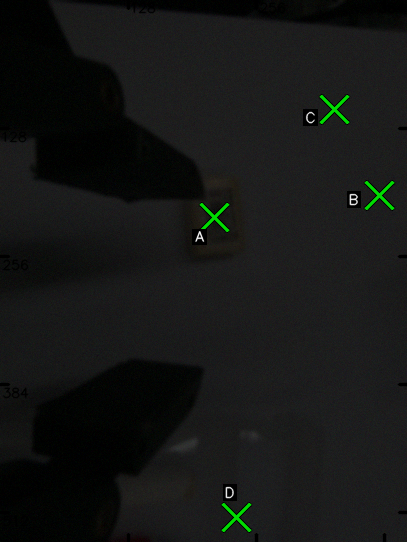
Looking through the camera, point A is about 6 inches away.
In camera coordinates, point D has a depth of 7 inches.
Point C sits 8 inches from the camera.
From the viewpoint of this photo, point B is 8 inches away.
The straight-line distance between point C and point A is 4 inches.
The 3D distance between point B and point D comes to 7 inches.
